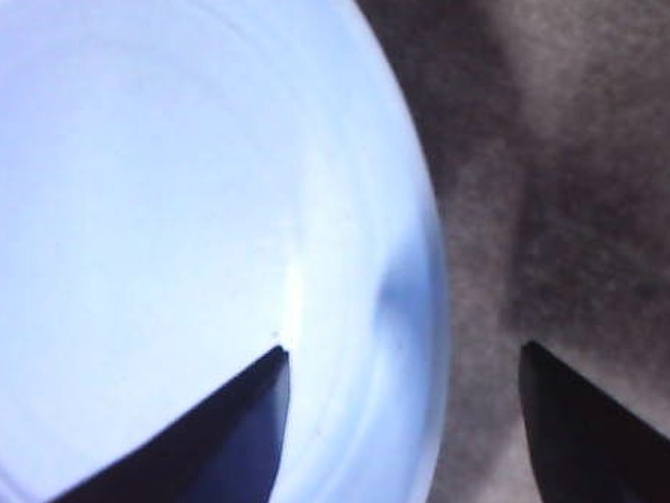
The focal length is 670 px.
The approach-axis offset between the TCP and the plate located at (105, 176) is 0.049 m.
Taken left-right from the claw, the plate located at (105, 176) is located 0.072 m to the left.
